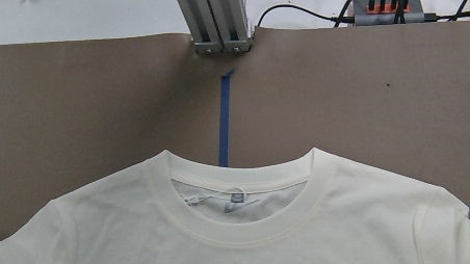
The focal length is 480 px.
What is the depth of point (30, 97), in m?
0.569
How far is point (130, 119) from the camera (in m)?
0.551
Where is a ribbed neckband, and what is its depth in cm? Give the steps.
Position in the image: (310, 169)
Opposite edges: (158, 199), (321, 197)
Size in the image = sqrt((321 - 158)^2 + (199 - 197)^2) = 163 px
Actual size: about 17.4 cm
Distance = focal length * actual size / size in the image = 480 * 17.4 / 163 = 51.2 cm
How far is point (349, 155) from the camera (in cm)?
51.8
